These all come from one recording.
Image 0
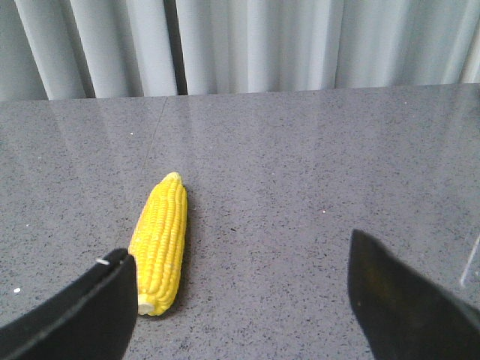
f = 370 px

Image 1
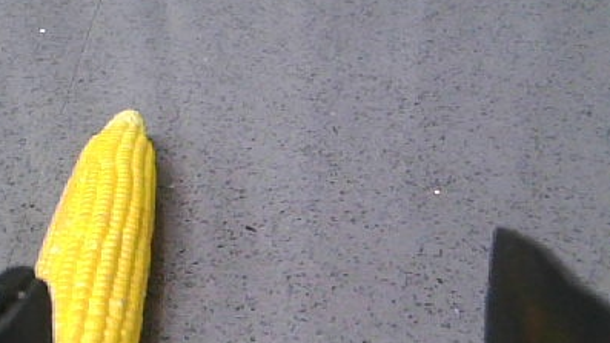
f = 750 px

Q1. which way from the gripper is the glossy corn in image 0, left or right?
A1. left

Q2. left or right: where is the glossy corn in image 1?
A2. left

